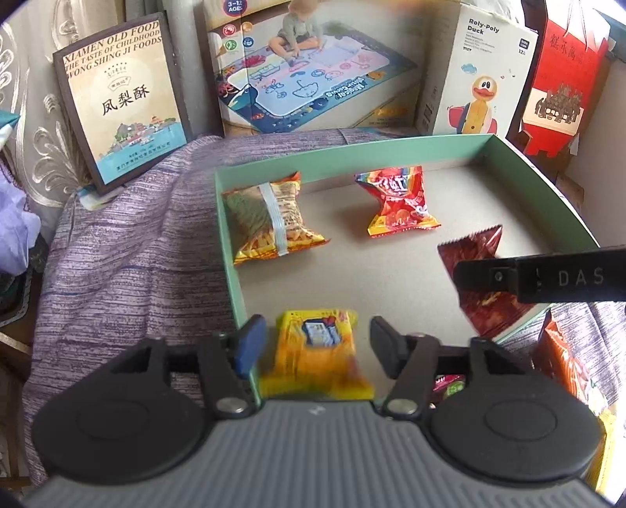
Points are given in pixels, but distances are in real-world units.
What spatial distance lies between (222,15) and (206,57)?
0.223 feet

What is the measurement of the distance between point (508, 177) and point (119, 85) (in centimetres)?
54.5

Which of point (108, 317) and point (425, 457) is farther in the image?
point (108, 317)

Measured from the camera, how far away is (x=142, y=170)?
357mm

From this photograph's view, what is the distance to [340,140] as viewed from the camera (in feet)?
1.31

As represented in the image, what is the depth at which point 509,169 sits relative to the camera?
1.075ft

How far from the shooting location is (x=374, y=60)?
346 mm

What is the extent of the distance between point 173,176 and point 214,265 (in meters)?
0.17

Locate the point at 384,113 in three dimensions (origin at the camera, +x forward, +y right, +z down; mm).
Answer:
(417, 109, -219)

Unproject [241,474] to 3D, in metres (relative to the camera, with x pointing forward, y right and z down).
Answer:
(0.039, -0.013, 0.040)

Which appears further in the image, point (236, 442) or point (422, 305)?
point (422, 305)

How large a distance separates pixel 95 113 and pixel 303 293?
0.35 metres

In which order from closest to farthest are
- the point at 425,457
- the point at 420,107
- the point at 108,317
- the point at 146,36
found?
the point at 425,457 < the point at 108,317 < the point at 146,36 < the point at 420,107

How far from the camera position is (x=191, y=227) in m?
0.29

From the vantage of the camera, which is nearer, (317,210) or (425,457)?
(425,457)

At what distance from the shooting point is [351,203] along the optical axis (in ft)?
1.02

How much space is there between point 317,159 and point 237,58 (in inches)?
7.55

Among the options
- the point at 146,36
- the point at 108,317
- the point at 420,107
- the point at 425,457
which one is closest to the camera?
the point at 425,457

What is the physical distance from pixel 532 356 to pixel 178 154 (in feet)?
1.55

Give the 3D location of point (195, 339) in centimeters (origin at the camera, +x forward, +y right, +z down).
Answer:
(22.0, -10.0, 7.4)

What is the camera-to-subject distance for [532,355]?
0.20 m

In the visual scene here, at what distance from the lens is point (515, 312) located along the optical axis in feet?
0.45

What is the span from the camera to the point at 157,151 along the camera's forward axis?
36.1 cm
